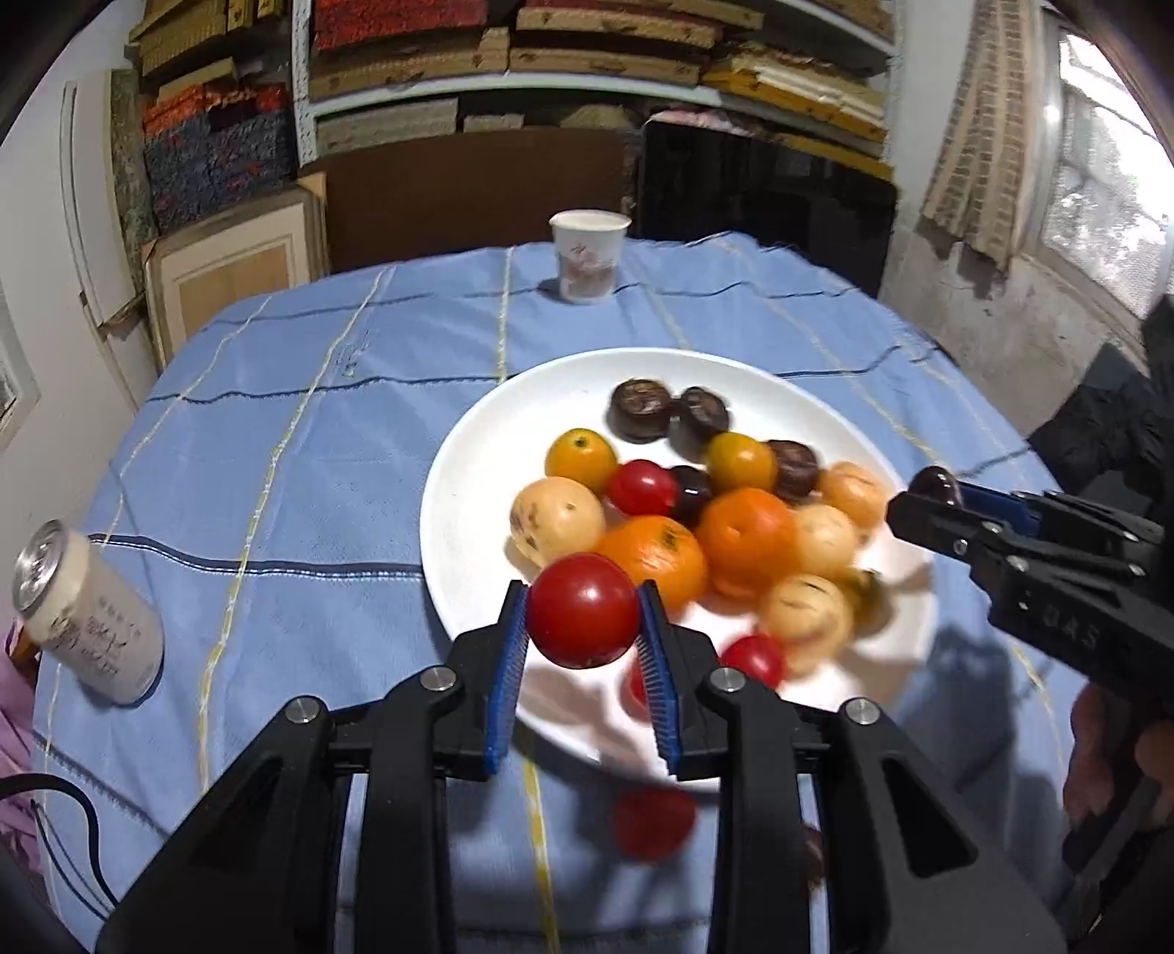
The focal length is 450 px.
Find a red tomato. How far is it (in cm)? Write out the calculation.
Position in the image: (580, 604)
Opposite edges: (576, 554), (587, 668)
Apparent size = √((587 − 576)² + (668 − 554)²) = 115 px
Physical size ≈ 2.9 cm
Depth = focal length × physical size / apparent size = 450 × 2.9 / 115 = 11.3 cm
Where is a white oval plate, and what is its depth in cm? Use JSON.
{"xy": [495, 448], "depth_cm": 23.3}
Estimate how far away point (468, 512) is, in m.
0.203
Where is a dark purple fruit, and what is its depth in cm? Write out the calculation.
Position in the image: (642, 405)
Opposite edges: (609, 406), (671, 414)
Apparent size = √((671 − 609)² + (414 − 406)²) = 63 px
Physical size ≈ 3.6 cm
Depth = focal length × physical size / apparent size = 450 × 3.6 / 63 = 25.7 cm
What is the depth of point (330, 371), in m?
0.326
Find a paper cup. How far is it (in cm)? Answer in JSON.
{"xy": [588, 236], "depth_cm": 36.1}
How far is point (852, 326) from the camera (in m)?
0.431
